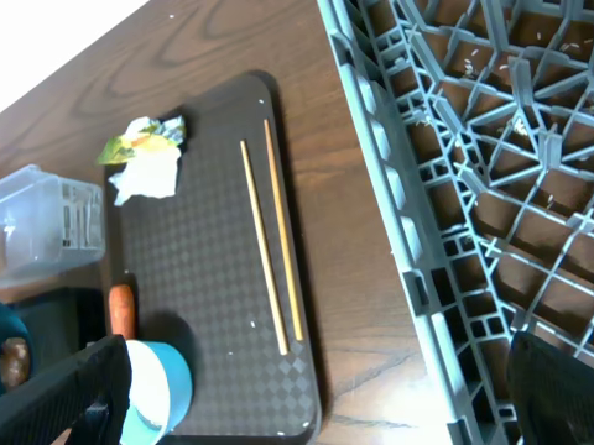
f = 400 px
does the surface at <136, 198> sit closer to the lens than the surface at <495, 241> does no
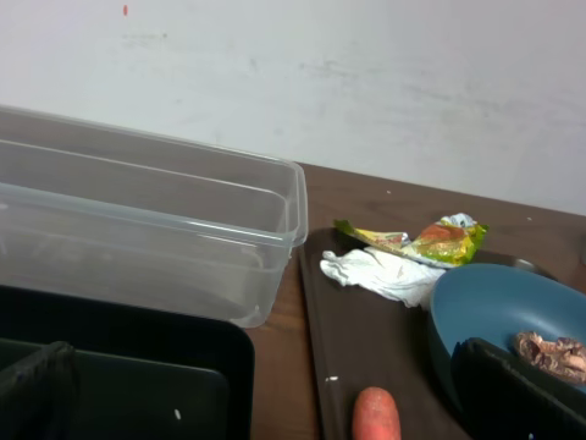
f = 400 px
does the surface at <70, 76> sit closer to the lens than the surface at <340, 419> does no
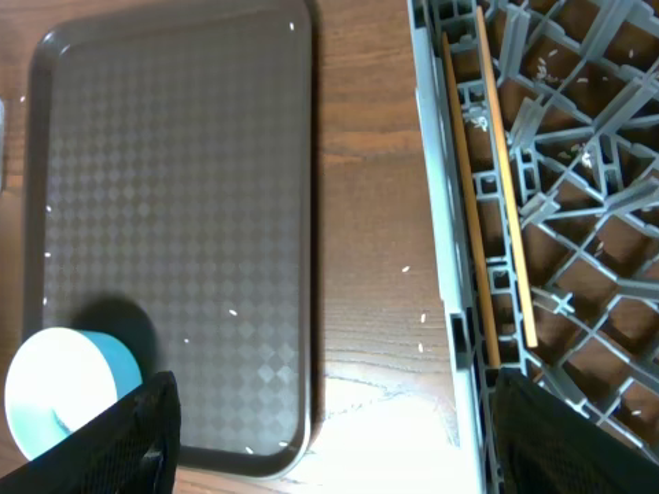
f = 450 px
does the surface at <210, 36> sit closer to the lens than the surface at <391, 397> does no
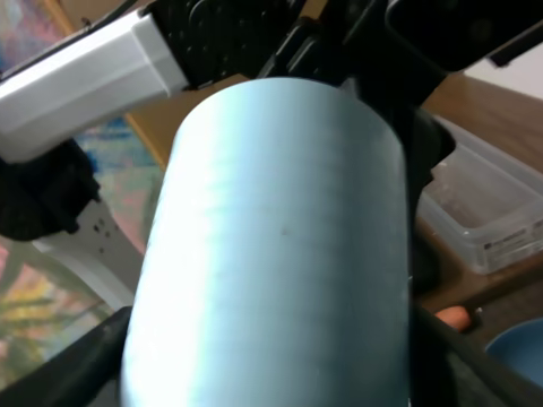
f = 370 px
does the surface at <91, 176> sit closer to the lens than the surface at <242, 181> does no
